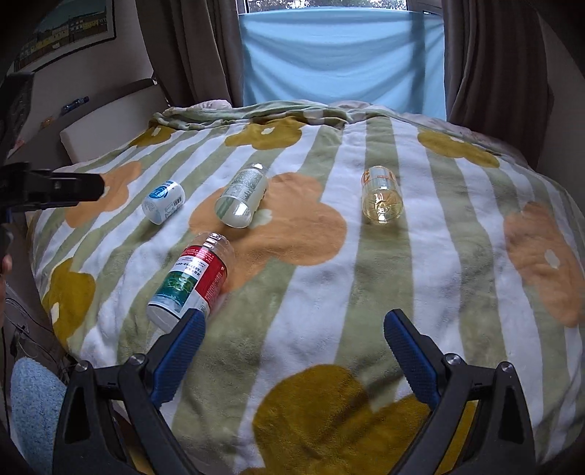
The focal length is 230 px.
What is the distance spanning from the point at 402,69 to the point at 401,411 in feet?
4.112

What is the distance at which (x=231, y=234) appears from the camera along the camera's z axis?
32.9 centimetres

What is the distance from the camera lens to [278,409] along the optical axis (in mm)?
160

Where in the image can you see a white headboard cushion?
[109, 121]

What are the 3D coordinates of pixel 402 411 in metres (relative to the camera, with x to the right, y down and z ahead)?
(0.098, 0.147, 0.144)

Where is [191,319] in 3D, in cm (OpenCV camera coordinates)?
(-5.0, 3.5, 9.9)

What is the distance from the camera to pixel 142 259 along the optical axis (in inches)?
11.88

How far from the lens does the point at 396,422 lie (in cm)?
13.9

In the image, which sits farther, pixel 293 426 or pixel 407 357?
pixel 293 426

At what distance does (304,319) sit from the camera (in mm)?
214

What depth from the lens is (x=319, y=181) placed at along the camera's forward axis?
0.405m

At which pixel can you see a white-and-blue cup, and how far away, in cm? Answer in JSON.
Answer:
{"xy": [163, 202], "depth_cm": 35.0}

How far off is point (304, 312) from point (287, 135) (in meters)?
0.514

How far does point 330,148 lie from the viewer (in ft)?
1.640

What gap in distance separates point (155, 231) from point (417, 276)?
1.387 feet

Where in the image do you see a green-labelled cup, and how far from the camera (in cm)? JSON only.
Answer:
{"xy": [241, 200], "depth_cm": 30.8}

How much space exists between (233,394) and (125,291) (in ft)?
0.733

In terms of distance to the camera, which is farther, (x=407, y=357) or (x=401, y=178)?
(x=401, y=178)

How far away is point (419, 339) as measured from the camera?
8.2 cm

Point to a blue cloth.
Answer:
[339,54]

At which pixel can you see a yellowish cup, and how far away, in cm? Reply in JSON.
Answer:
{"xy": [380, 199], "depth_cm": 29.2}

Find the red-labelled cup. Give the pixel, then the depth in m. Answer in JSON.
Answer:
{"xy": [192, 278], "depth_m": 0.204}

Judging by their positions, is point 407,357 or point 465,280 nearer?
point 407,357
